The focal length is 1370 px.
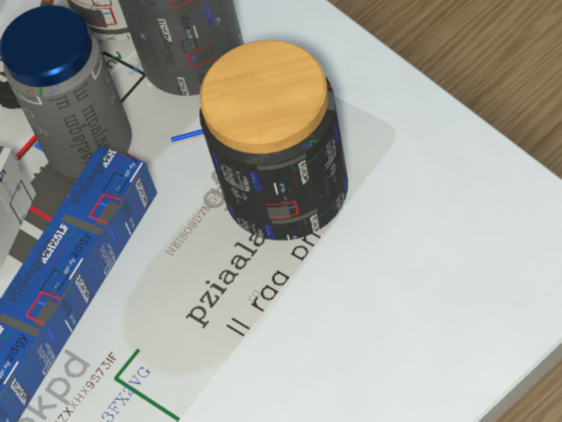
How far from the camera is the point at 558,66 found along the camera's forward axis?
2060 millimetres

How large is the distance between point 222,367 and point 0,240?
0.187 meters

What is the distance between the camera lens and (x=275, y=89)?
877mm

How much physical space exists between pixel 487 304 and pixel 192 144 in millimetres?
252

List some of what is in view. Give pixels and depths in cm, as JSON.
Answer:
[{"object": "jar", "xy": [63, 87], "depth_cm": 91.8}]

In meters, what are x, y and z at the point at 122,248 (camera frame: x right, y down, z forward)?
(-0.112, 0.026, 0.972)

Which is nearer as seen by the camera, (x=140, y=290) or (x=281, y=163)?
(x=281, y=163)

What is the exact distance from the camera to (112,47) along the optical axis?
42.23 inches

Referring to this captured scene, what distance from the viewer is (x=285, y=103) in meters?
0.870

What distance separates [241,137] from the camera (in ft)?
2.825

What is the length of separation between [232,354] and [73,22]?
0.247 meters

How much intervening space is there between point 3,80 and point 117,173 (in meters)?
0.170

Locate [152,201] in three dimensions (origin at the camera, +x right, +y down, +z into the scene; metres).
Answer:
(-0.093, -0.007, 0.992)

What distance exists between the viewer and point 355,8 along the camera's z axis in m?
2.170

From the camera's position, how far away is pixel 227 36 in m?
1.002

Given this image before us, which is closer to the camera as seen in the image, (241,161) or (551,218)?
(241,161)

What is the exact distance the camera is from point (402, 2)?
2.163m
